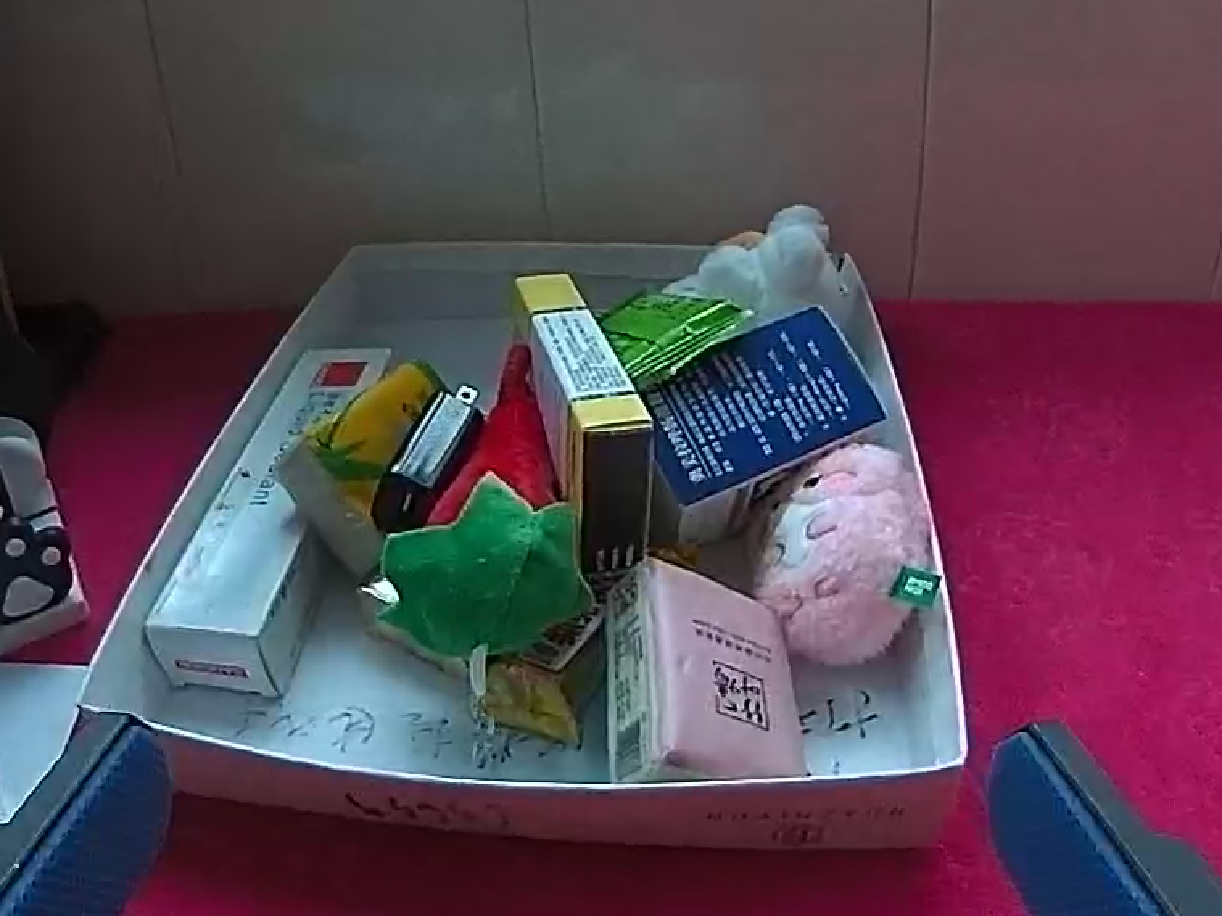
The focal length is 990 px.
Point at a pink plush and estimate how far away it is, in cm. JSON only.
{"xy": [844, 524], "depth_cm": 29.5}
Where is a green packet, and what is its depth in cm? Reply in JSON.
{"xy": [656, 335], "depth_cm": 33.5}
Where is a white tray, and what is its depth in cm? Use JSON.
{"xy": [369, 734], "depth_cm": 29.8}
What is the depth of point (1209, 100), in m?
0.438
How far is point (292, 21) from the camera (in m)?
0.445
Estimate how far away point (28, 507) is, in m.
0.373
